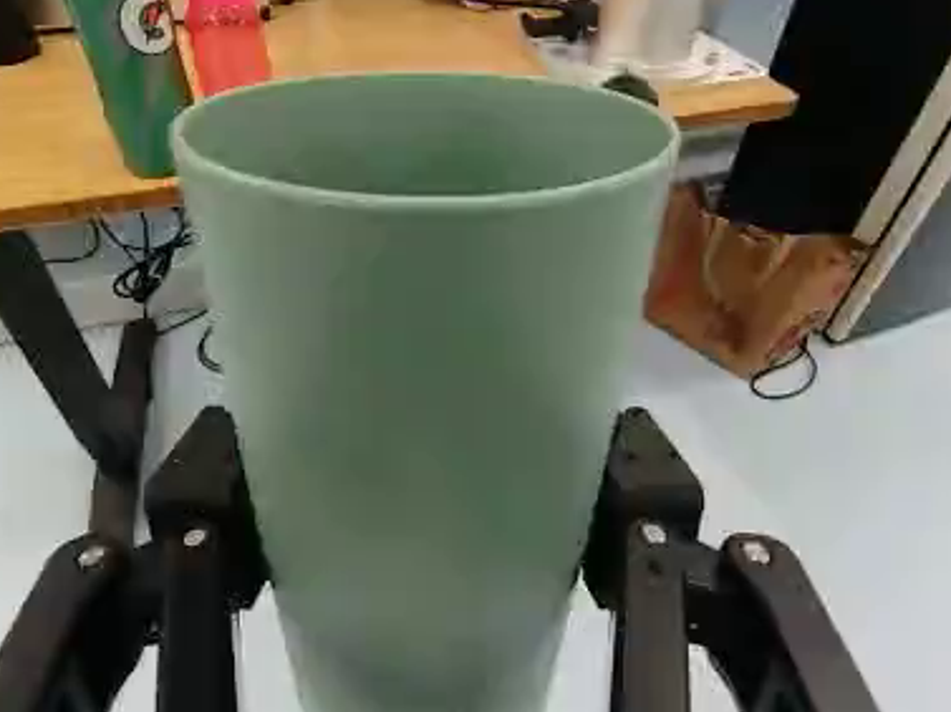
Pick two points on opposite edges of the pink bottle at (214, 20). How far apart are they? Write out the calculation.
True size ≈ 6.1 cm
Opposite edges: (187, 26), (259, 12)
Size in the image = √((259 - 187)² + (26 - 12)²) = 73 px
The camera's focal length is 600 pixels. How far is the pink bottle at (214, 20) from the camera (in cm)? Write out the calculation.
Distance = focal length × true size / size in the image = 600 × 6.1 / 73 = 50.1 cm
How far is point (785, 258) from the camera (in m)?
1.128
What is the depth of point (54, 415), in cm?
114.7
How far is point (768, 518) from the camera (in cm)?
101.2
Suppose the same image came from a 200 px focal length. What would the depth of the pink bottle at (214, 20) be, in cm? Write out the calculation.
Distance = focal length × true size / size in the image = 200 × 6.1 / 73 = 16.7 cm
